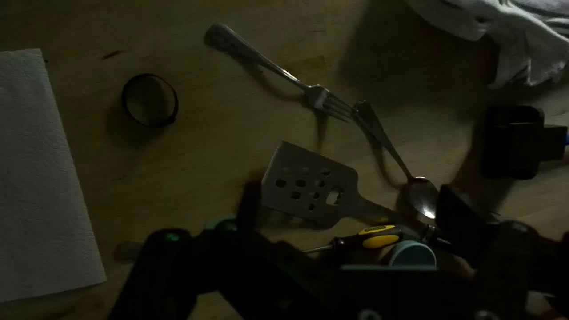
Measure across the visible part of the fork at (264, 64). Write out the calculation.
Physical size ~ 19.7 cm
Opposite edges: (209, 29), (350, 118)
Apparent size = sqrt((350 - 209)**2 + (118 - 29)**2) = 167 px
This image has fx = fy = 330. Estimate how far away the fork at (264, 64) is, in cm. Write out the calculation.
Depth = focal length * physical size / apparent size = 330 * 19.7 / 167 = 38.9 cm
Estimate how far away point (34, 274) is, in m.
0.40
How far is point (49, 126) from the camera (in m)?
0.36
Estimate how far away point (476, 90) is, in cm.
43.4
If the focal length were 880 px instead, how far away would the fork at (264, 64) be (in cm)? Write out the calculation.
Depth = focal length * physical size / apparent size = 880 * 19.7 / 167 = 103.8 cm
